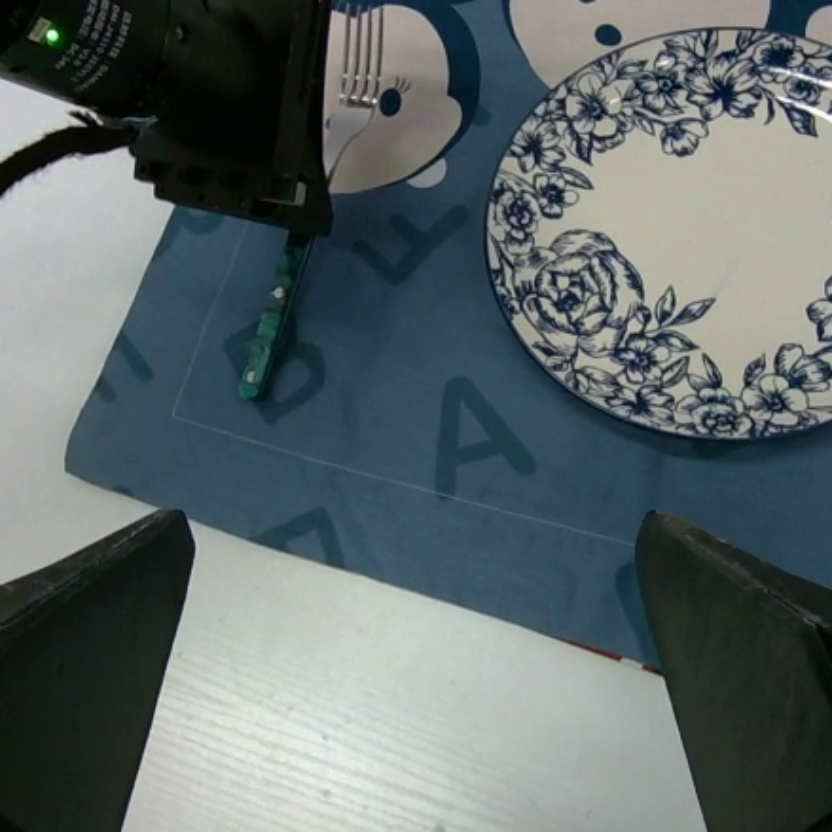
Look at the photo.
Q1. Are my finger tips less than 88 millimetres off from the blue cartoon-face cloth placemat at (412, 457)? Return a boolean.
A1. false

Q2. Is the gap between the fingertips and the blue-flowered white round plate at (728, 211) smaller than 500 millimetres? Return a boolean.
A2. true

